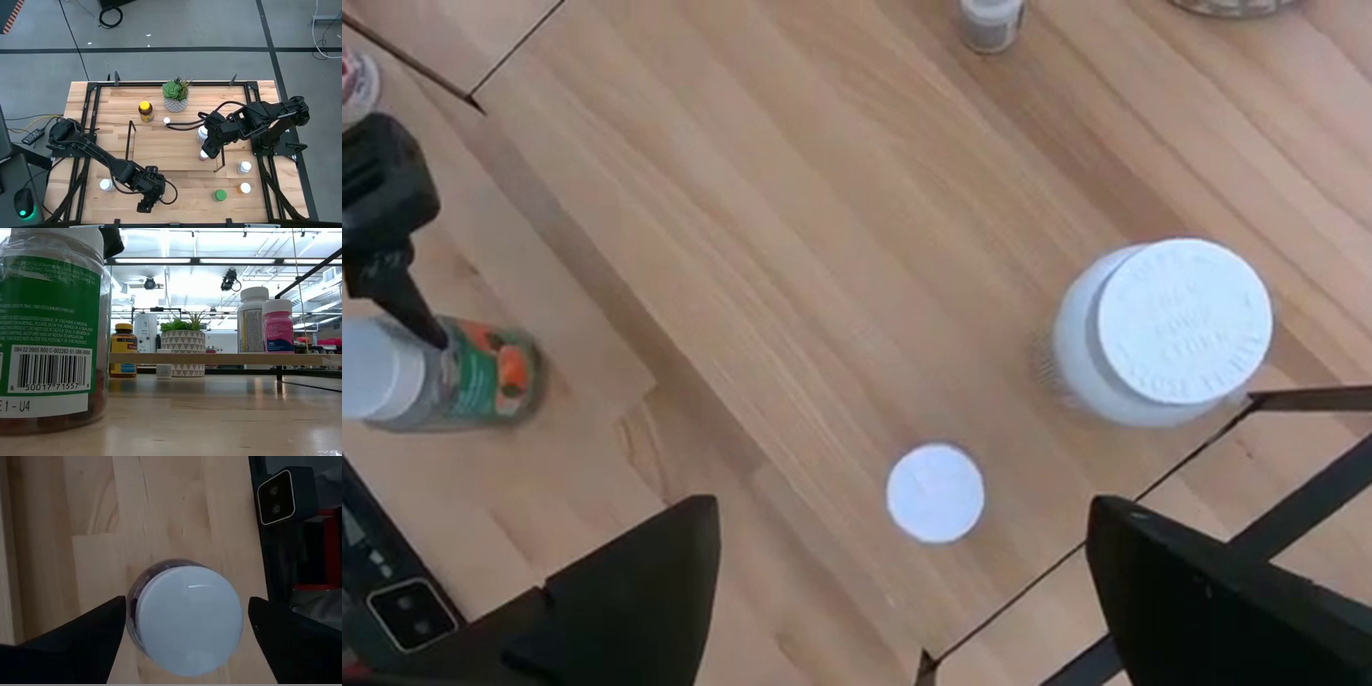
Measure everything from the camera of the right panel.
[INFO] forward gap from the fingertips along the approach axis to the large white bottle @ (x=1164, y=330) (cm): 11.5
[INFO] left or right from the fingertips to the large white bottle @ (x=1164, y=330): right
